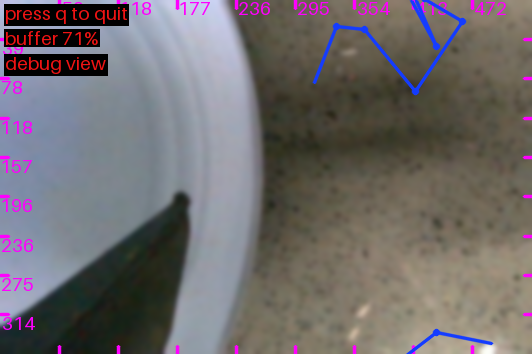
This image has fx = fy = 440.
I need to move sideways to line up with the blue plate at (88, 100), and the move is 8 centimeters left.
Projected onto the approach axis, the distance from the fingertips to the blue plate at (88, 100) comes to 4 centimeters.
